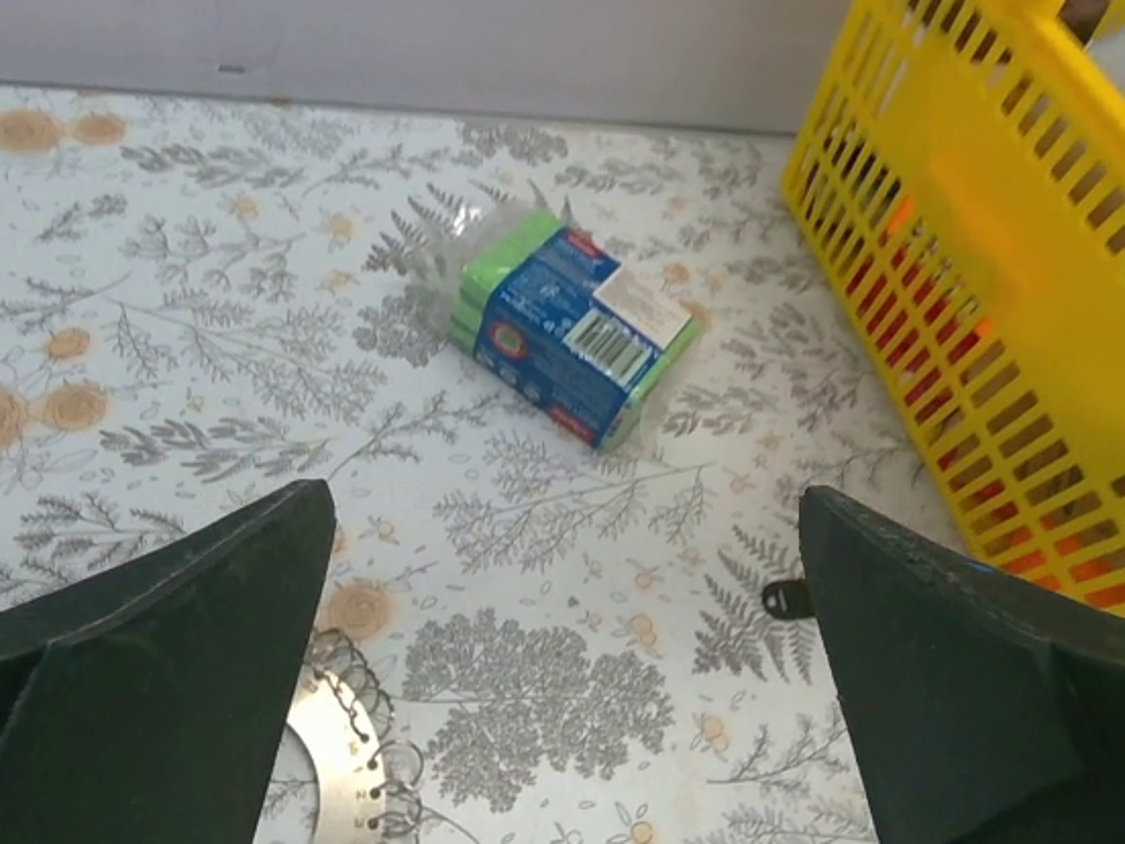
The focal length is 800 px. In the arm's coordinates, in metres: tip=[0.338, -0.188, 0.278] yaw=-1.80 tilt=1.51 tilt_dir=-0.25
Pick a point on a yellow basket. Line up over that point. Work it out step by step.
Yellow basket: at (997, 217)
Spot straight below the gripper: (403, 774)
Offset right in the image ≈ 0.255 m
Offset up in the image ≈ 0.250 m
Image right, in the arm's axes = (cos(yaw), sin(yaw)) = (cos(-1.80), sin(-1.80)) = (-0.227, -0.974)
Image up, in the arm's axes = (-sin(yaw), cos(yaw)) = (0.974, -0.227)
Move = offset right · image right + offset up · image up = 0.255 · (-0.227, -0.974) + 0.250 · (0.974, -0.227) = (0.186, -0.305) m
Goal = tip + move = (0.338, -0.188) + (0.186, -0.305) = (0.524, -0.493) m
Length of the move = √(0.186² + (-0.305)²) = 0.357 m
Already lined up (within 0.02 m)? 0.357 ≥ 0.02, so no
